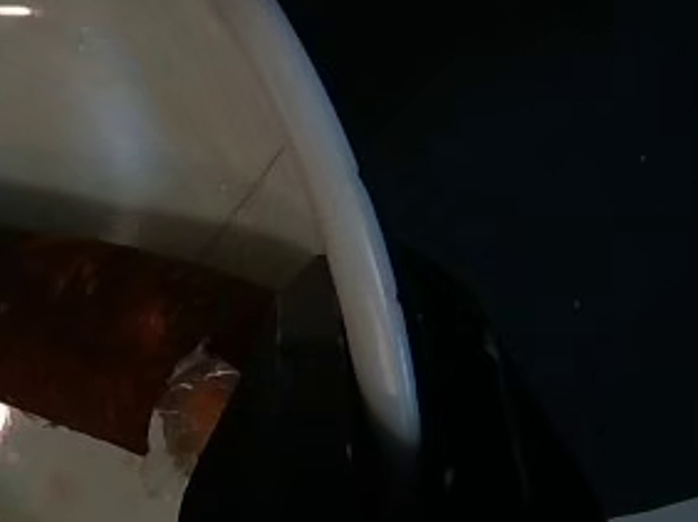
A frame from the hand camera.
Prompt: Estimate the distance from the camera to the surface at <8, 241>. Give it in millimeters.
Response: 138

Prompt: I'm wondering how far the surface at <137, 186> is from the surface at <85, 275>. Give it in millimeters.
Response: 13

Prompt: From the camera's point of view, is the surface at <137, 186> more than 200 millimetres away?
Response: No.

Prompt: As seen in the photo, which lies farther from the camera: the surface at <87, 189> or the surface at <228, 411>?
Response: surface at <87, 189>

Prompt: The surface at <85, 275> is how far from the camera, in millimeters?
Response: 128

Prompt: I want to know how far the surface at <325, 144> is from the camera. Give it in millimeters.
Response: 73

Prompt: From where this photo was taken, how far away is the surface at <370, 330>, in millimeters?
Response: 74

